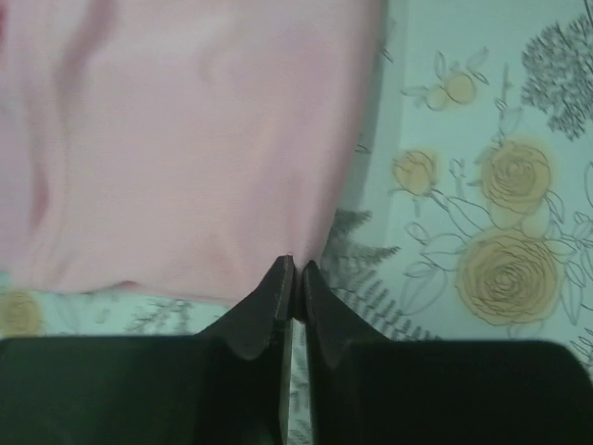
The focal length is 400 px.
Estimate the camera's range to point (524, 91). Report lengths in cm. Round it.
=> 16 cm.
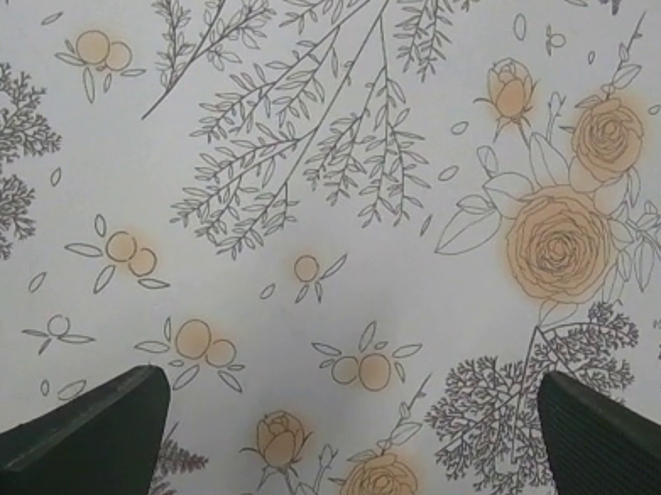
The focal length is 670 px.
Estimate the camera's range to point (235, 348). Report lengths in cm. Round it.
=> 22 cm.
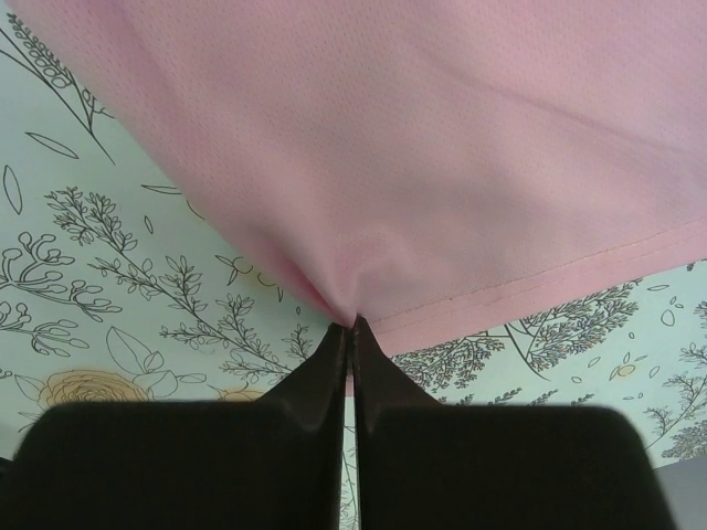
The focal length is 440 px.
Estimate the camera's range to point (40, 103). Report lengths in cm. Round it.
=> 10 cm.
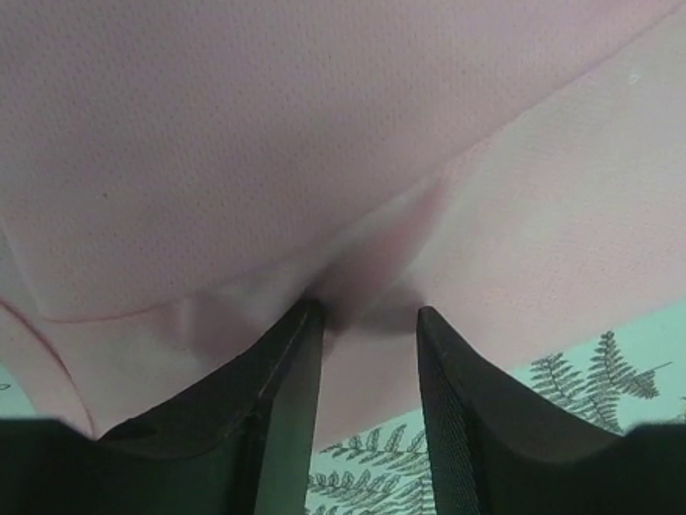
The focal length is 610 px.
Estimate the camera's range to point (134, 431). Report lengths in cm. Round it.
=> 7 cm.
